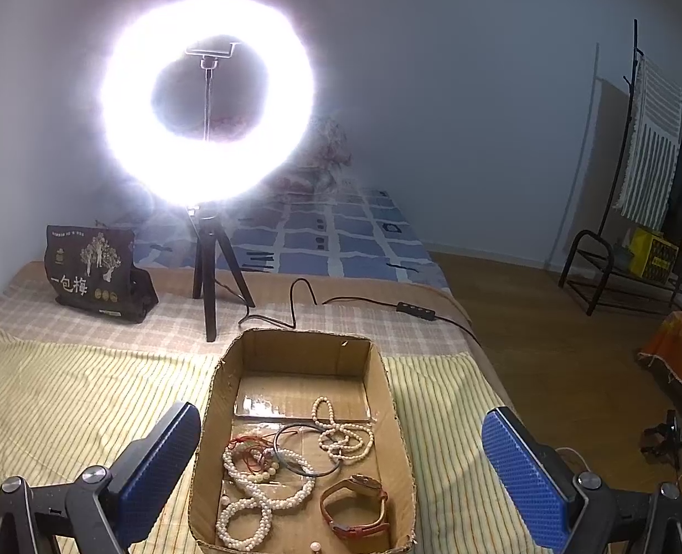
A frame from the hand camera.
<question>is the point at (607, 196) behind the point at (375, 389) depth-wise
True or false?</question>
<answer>true</answer>
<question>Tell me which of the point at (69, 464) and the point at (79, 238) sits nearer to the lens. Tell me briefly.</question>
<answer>The point at (69, 464) sits closer.</answer>
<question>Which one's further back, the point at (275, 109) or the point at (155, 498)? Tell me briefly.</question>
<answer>The point at (275, 109) is more distant.</answer>
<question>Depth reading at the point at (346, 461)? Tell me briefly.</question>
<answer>Maybe 0.311 m.</answer>
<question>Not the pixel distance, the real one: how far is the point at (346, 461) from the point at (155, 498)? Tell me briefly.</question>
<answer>It comes to 0.282 m.</answer>
